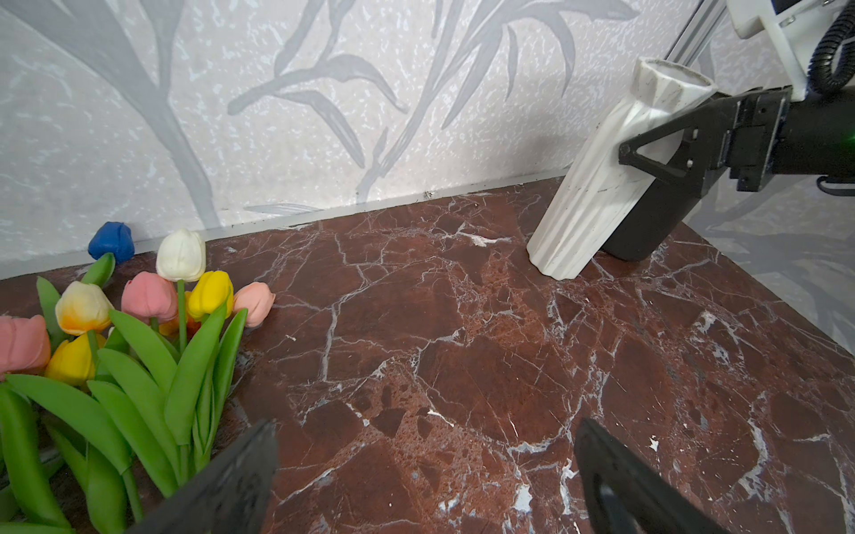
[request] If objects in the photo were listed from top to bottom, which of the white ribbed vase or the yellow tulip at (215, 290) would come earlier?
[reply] the white ribbed vase
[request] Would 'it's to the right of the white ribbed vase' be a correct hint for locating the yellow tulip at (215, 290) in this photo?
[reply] no
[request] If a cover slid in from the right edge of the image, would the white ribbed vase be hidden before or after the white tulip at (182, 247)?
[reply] before
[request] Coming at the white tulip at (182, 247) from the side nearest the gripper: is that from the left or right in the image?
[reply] right
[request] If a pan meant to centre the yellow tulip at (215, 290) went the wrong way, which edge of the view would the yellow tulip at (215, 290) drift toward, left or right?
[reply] left
